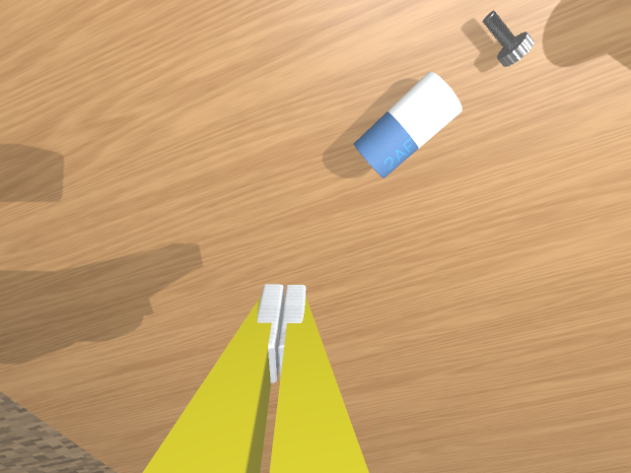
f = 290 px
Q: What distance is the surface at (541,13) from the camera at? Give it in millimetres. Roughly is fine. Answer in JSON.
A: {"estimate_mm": 143}
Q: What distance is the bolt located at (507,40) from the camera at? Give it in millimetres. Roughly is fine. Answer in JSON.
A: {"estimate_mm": 141}
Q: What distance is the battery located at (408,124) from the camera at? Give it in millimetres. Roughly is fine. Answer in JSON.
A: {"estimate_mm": 144}
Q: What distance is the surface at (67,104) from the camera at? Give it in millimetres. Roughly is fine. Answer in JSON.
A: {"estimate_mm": 163}
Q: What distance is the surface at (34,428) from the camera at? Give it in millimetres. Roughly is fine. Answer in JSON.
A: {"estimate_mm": 1683}
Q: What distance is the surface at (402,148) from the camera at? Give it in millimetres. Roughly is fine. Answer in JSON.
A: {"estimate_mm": 149}
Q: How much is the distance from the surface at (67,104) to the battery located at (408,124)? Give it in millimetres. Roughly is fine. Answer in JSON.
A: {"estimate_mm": 186}
